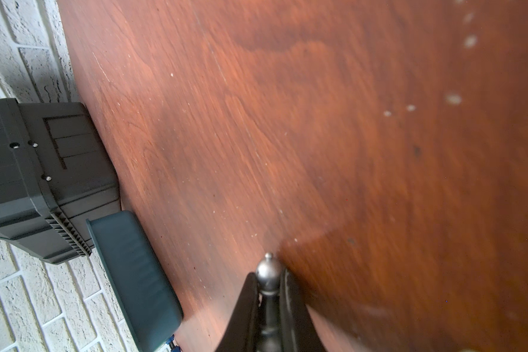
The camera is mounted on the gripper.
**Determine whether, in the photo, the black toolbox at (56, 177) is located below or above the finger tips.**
Above

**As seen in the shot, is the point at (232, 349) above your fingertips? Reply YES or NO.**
NO

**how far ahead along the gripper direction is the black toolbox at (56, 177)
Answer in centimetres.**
Approximately 23 centimetres

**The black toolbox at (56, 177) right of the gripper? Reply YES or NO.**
NO

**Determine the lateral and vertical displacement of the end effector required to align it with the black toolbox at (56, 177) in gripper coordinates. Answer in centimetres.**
Left 36 centimetres; down 7 centimetres

